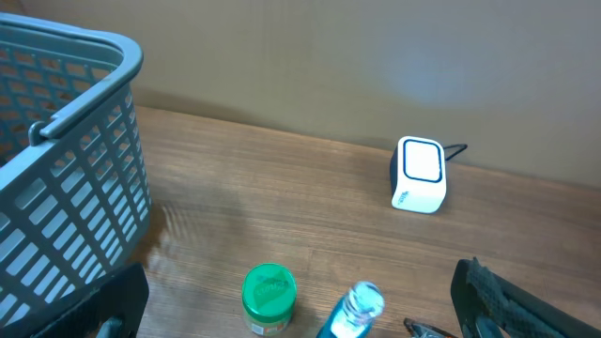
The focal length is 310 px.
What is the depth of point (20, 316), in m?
0.267
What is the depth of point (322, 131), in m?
0.692
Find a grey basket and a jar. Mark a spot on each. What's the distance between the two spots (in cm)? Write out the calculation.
Grey basket: pixel (76, 198), depth ≈ 29.6 cm
Jar: pixel (269, 284), depth ≈ 36.7 cm
Offset across the image ≈ 21.3 cm
Depth offset = 36.7 − 29.6 = 7.1 cm
Distance = √(offset across the image² + depth offset²) = √(21.3² + 7.1²) = 22.5 cm
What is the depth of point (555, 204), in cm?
62.8
